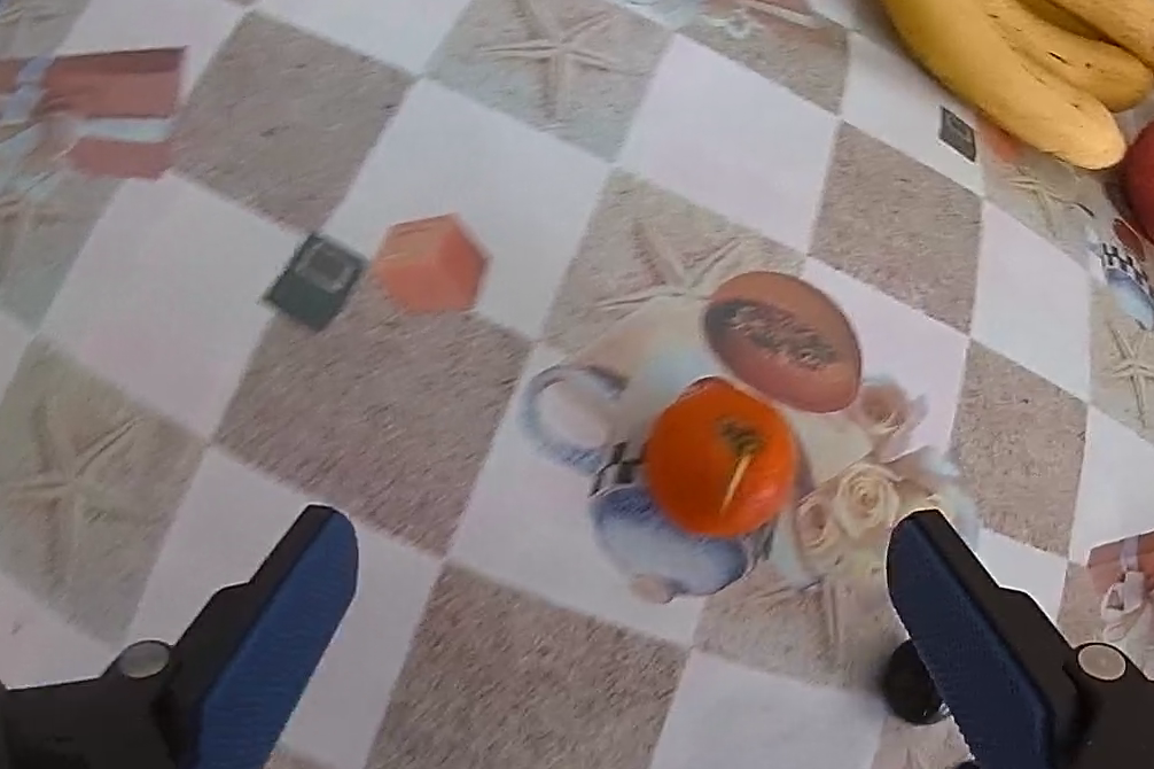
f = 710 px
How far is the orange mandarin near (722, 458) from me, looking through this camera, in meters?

Maybe 0.154 meters.

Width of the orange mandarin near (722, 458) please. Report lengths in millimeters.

Maybe 38 millimeters.

